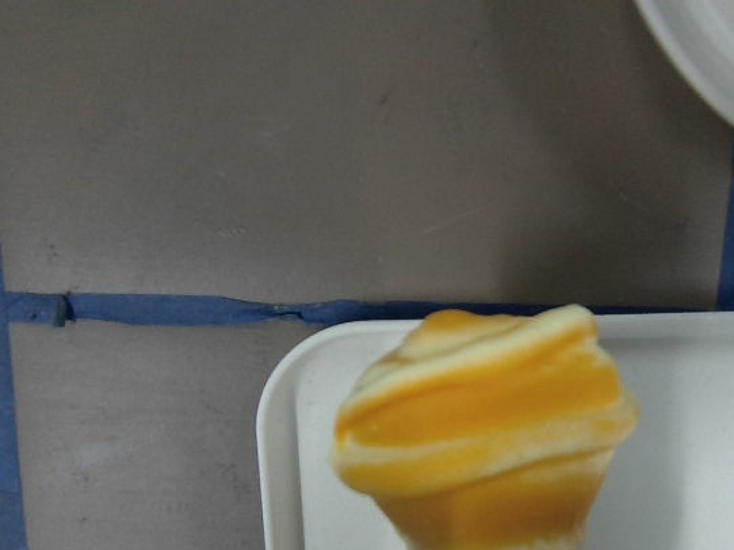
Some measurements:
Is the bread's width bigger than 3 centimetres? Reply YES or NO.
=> YES.
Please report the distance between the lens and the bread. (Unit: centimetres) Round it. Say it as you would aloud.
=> Twelve centimetres.
